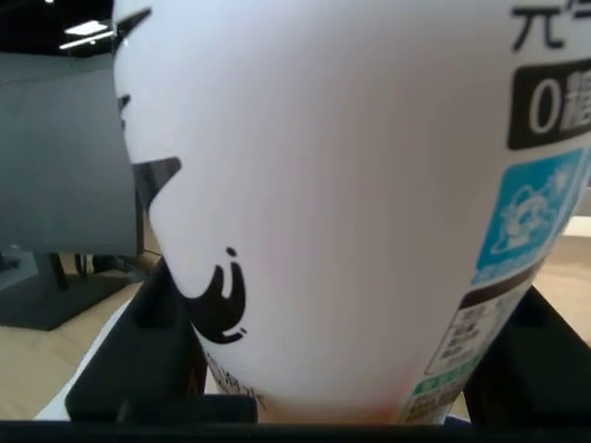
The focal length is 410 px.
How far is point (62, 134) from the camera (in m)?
0.584
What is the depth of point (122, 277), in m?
0.745
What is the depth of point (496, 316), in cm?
6.7
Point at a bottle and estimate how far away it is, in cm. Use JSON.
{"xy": [372, 196], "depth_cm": 4.9}
